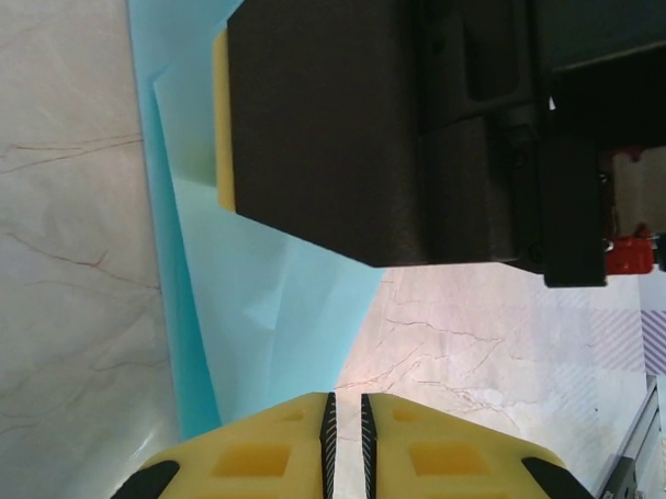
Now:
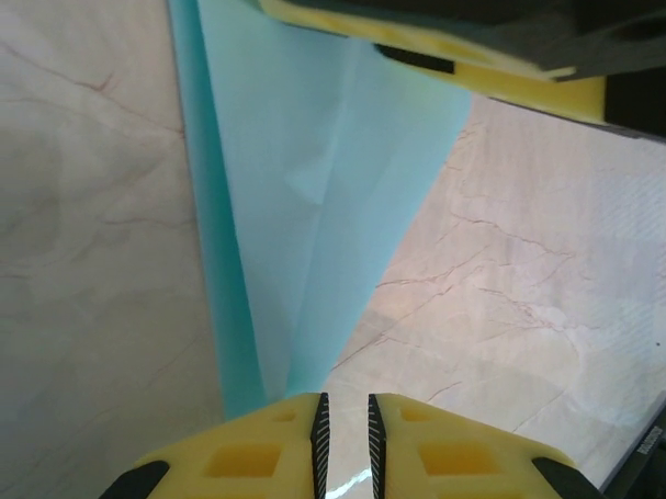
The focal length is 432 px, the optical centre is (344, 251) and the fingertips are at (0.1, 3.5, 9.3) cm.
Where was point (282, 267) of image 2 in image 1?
[244, 386]
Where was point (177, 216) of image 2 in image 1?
[154, 356]
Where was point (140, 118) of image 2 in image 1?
[127, 282]
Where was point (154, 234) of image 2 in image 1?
[135, 373]
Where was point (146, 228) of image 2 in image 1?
[129, 370]
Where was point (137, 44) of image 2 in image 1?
[125, 227]
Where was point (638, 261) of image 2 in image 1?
[564, 336]
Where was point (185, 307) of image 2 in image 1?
[160, 433]
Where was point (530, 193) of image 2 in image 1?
[456, 292]
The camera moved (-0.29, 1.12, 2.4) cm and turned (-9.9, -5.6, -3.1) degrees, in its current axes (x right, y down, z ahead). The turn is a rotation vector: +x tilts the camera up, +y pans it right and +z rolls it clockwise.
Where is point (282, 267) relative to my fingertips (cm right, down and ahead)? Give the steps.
Match in image 1: (244, 386)
Lens distortion: small
With the camera's turn undone = (244, 386) rotated by (9.9, 5.6, 3.1) degrees = (286, 302)
Disparity in y = 302 - 267 = 35 px
Pixels from centre = 302 - 251 = 51 px
Depth = (focal length × move down - pixels from centre × move ahead) / disparity = (432 × 1.12 - 51 × 2.4) / 35 = (483.84 - 122.4) / 35 = 361.44 / 35 = 10.3 cm
Right of the camera = (x - centre x) × depth / focal length = (282 - 344) × 10.3 / 432 = -1.5 cm
Down from the camera = (y - centre y) × depth / focal length = (267 - 251) × 10.3 / 432 = 0.4 cm
From the fingertips = (right, down, depth) - fingertips = (-1.5, 0.4, 10.3) - (0.1, 3.5, 9.3) = (-1.6, -3.1, 1.0) cm
Would closing now pinch that exact spot? no
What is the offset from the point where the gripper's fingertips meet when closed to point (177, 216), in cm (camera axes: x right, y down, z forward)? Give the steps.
Match in image 1: (154, 356)
Lens distortion: small
With the camera's turn undone = (154, 356) rotated by (9.9, 5.6, 3.1) degrees = (203, 268)
Disparity in y = 268 - 216 = 52 px
Pixels from centre = 268 - 251 = 17 px
Depth = (focal length × move down - pixels from centre × move ahead) / disparity = (432 × 1.12 - 17 × 2.4) / 52 = (483.84 - 40.8) / 52 = 443.04 / 52 = 8.5 cm
Right of the camera = (x - centre x) × depth / focal length = (177 - 344) × 8.5 / 432 = -3.3 cm
Down from the camera = (y - centre y) × depth / focal length = (216 - 251) × 8.5 / 432 = -0.7 cm
From the fingertips = (right, down, depth) - fingertips = (-3.3, -0.7, 8.5) - (0.1, 3.5, 9.3) = (-3.4, -4.2, -0.8) cm
Would closing now pinch that exact spot? no
